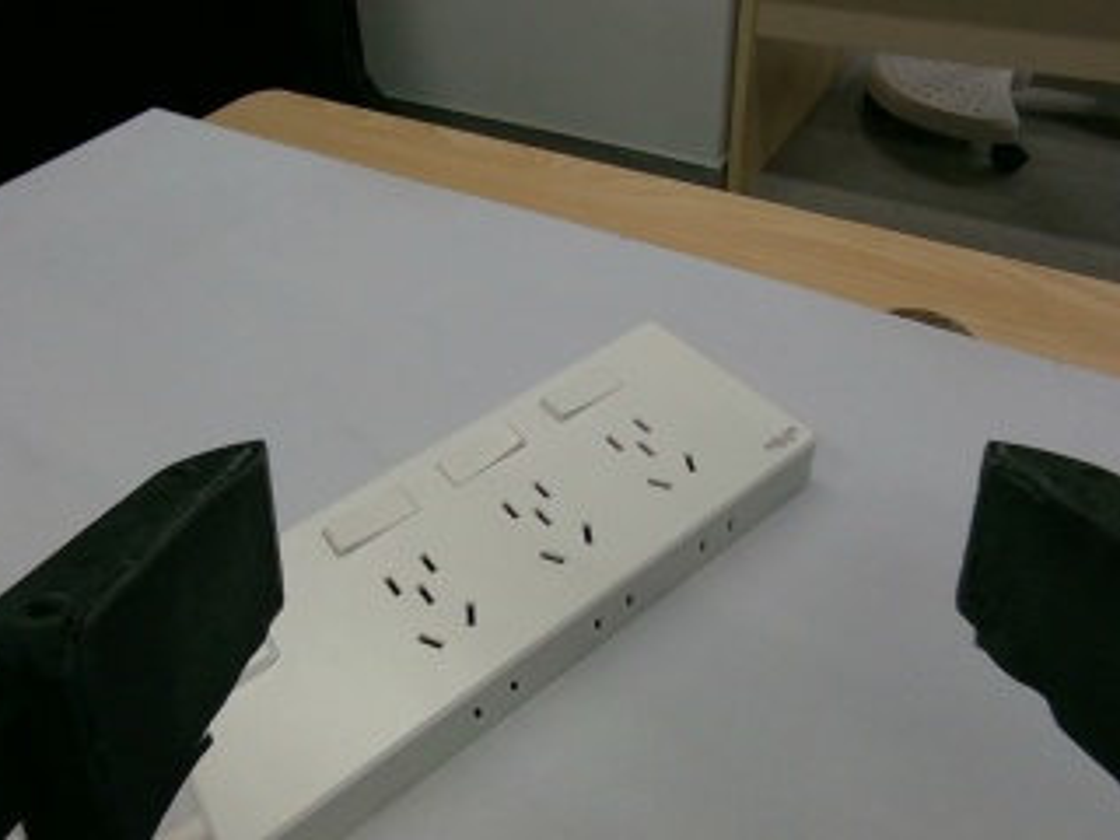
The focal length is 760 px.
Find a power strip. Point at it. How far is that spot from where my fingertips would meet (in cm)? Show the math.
Where the fingertips would meet: pixel (608, 463), depth ~ 11.2 cm
Power strip: pixel (544, 526), depth ~ 24.1 cm
Ahead = object depth - fingertip depth = 24.1 - 11.2 = 12.9 cm
Right of the fingertips ~ -1.0 cm
Down from the fingertips ~ 2.7 cm
Distance = sqrt(ahead**2 + right**2 + down**2) = sqrt(12.9**2 + (-1.0)**2 + 2.7**2) = 13.2 cm
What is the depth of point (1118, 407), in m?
0.29
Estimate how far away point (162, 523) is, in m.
0.07
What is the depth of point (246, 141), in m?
0.51
